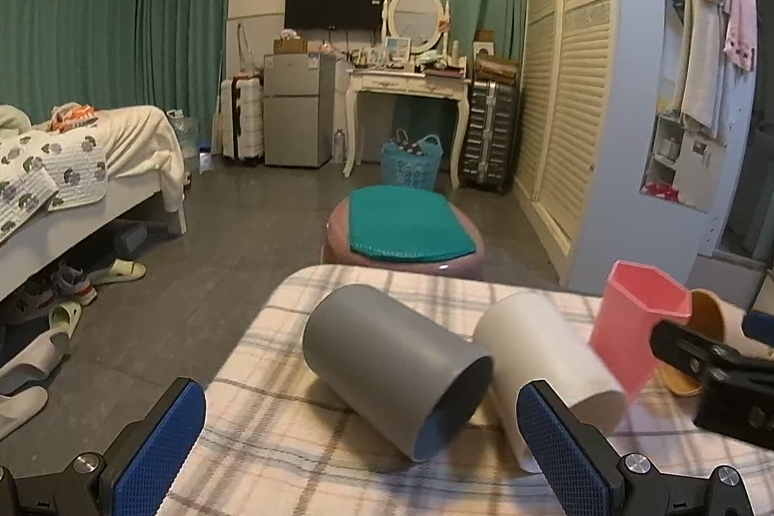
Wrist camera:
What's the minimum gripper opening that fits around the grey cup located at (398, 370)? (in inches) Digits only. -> 2.5
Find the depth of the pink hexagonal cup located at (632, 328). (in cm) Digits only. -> 18.7
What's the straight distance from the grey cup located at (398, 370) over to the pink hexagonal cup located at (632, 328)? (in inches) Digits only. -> 5.8
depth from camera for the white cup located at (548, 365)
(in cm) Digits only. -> 18.1
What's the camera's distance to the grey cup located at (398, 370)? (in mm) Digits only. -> 184
